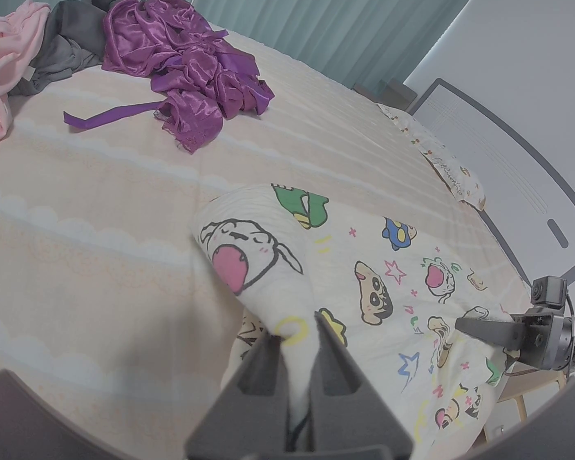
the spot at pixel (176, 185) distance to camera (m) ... 0.159
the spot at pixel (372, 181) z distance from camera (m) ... 0.337
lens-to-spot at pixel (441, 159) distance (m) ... 0.749
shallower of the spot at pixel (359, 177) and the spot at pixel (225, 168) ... spot at pixel (225, 168)
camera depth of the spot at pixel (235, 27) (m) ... 0.906
